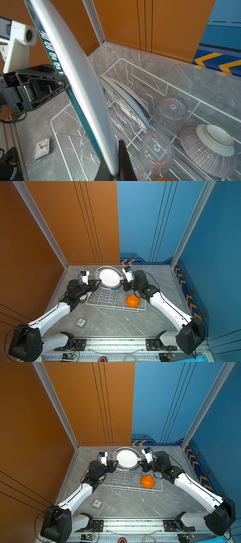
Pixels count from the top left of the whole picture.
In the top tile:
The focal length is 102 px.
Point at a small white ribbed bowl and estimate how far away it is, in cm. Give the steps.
Pixel: (209, 149)
Edge pixels: (197, 165), (223, 129)
Size in the image = sqrt((223 - 197)**2 + (165 - 129)**2) = 44 px
Actual size ~ 9.7 cm
Depth = focal length * actual size / size in the image = 102 * 9.7 / 44 = 22.5 cm
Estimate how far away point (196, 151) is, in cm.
22.2
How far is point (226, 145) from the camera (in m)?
0.207
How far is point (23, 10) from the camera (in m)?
0.455
